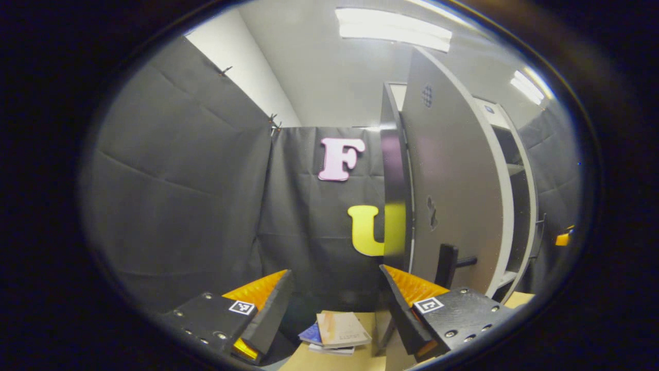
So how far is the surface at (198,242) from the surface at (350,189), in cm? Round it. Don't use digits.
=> Eighty-four centimetres.
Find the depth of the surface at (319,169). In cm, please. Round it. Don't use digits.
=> One hundred centimetres.
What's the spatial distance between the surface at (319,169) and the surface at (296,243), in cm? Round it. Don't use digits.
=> Fifty-two centimetres.
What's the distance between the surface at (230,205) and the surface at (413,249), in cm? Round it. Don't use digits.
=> Seventy-six centimetres.
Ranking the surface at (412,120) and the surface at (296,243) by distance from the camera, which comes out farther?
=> The surface at (296,243).
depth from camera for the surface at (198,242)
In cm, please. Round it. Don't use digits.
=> Forty-six centimetres.
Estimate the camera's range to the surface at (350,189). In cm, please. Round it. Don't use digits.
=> Ninety-five centimetres.
